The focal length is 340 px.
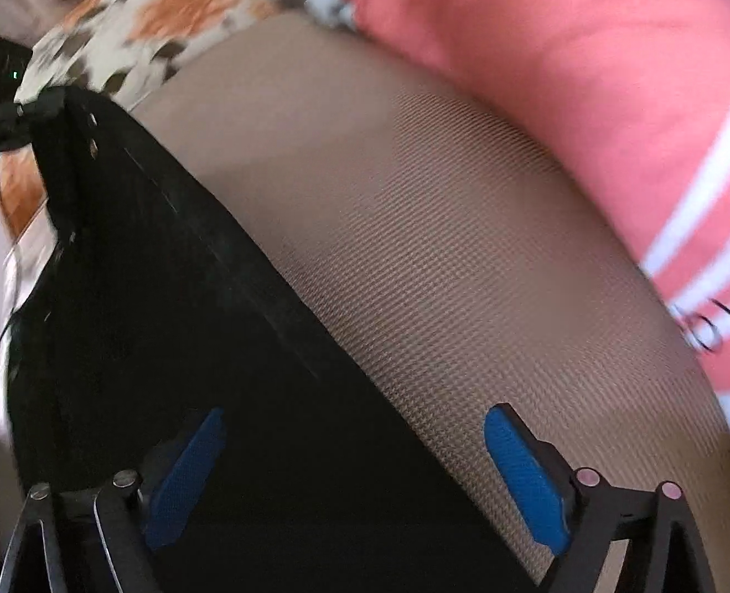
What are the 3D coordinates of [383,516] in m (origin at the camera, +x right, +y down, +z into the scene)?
(0.008, 0.086, 0.113)

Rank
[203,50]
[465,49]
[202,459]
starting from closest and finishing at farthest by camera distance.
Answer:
[202,459] → [465,49] → [203,50]

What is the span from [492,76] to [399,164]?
7.5cm

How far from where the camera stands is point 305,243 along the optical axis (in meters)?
0.170

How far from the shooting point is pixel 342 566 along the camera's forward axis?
0.106 meters

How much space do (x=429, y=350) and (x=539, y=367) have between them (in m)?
0.047

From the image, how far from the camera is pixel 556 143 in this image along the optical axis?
5.40 inches

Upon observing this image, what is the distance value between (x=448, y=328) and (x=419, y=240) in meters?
0.044

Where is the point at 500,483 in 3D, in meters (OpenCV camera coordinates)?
(0.053, 0.071, 0.110)

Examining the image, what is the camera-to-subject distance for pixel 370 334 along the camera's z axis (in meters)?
0.145

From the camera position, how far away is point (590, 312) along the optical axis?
0.407ft

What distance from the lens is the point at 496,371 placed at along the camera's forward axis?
12.7 centimetres

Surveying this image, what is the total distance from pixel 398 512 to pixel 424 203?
0.139m

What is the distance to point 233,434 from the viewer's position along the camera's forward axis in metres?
0.138

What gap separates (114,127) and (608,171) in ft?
0.749

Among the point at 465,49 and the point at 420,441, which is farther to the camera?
the point at 465,49

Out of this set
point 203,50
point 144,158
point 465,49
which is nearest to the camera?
point 144,158

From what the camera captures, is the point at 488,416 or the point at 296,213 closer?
the point at 488,416

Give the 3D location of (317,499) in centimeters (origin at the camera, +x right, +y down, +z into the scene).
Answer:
(-1.9, 8.3, 12.1)

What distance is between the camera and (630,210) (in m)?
0.109

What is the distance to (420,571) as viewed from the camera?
0.328 ft

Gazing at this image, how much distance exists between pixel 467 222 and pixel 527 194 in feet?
0.119
